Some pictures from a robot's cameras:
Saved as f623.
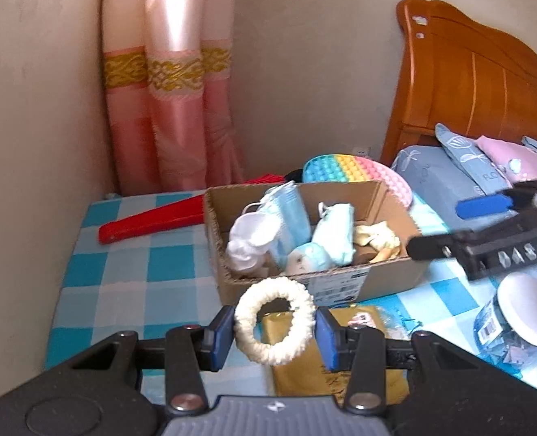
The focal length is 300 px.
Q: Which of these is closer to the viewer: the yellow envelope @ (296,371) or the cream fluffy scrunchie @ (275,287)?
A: the cream fluffy scrunchie
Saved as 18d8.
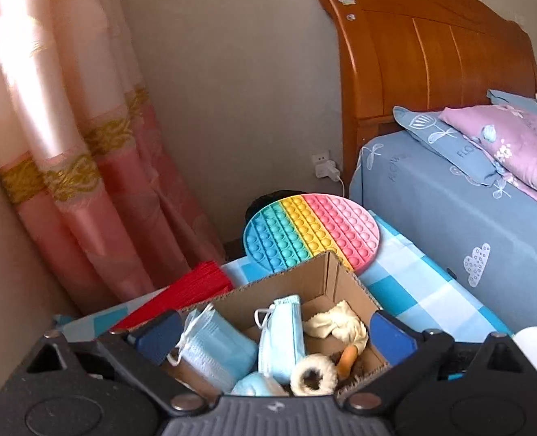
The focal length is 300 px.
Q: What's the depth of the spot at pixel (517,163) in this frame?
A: about 63.5 cm
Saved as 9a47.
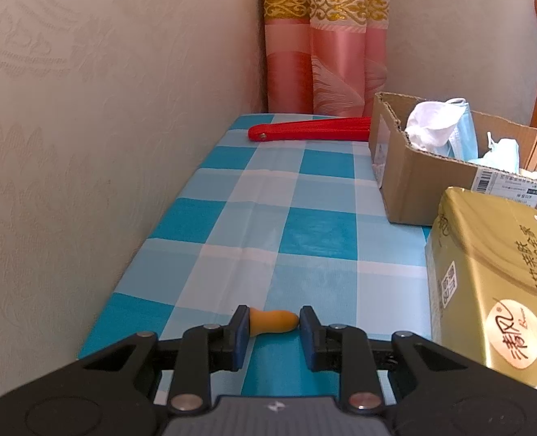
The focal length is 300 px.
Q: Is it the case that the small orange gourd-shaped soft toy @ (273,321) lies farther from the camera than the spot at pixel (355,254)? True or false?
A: false
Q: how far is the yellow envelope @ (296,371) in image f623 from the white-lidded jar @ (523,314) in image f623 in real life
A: about 24.1 cm
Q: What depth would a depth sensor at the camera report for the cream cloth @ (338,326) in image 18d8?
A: about 28.2 cm
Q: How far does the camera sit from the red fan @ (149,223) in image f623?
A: about 37.5 cm
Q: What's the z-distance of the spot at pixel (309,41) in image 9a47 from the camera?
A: about 48.5 cm
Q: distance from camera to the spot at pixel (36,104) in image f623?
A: about 23.7 cm
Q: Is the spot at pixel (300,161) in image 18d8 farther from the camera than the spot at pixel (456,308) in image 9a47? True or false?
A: true
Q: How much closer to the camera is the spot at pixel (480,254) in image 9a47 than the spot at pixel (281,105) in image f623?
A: 96.9 cm
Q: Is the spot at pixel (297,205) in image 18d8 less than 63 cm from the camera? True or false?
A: true
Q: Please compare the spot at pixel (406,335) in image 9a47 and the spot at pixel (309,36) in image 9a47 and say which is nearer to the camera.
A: the spot at pixel (406,335) in image 9a47
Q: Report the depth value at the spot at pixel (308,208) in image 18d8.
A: about 48.7 cm
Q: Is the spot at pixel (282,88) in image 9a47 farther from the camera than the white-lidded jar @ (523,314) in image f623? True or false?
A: true
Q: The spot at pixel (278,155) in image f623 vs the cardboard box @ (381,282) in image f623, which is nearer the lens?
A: the cardboard box @ (381,282) in image f623
